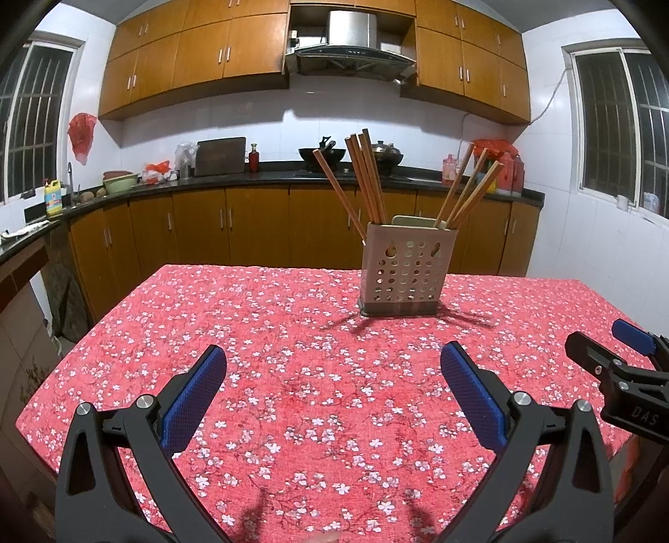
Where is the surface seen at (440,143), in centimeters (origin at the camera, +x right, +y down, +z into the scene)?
(89.2, -107.0, 184.1)

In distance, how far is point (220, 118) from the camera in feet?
5.34

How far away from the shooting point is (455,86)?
1339 mm

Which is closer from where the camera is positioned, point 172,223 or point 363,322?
point 363,322

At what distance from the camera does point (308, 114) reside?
1.70 m

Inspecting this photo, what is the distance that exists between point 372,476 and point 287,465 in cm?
7.0

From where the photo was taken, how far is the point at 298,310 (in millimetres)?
390

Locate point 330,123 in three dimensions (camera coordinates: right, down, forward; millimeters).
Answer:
(-23, -1124, 1736)

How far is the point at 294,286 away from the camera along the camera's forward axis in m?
0.46

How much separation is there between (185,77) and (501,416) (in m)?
2.06

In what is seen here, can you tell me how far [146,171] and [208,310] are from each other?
2.00 meters

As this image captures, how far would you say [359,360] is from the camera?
29.6 centimetres

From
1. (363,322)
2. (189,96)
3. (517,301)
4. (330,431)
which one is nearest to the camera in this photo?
(330,431)

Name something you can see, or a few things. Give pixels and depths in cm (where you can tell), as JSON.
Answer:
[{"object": "beige perforated utensil holder", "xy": [404, 267], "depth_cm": 35.6}, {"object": "red floral tablecloth", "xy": [293, 355], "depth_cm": 29.5}, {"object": "kitchen counter", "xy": [251, 176]}]

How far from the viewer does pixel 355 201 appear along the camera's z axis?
1436 mm

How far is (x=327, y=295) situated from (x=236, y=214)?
117.0cm

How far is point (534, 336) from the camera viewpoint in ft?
1.05

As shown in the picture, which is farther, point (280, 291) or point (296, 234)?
point (296, 234)
